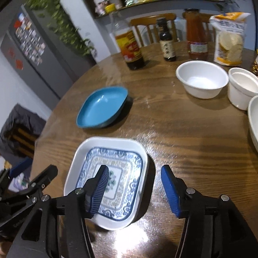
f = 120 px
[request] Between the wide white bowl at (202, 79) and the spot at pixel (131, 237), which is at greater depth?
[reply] The wide white bowl at (202, 79), by depth.
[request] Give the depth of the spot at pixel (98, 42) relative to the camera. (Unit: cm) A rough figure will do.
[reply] Maybe 108 centimetres.
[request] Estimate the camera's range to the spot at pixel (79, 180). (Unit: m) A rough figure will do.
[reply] Estimated at 0.21 metres.
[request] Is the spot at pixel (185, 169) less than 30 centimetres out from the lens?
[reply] Yes
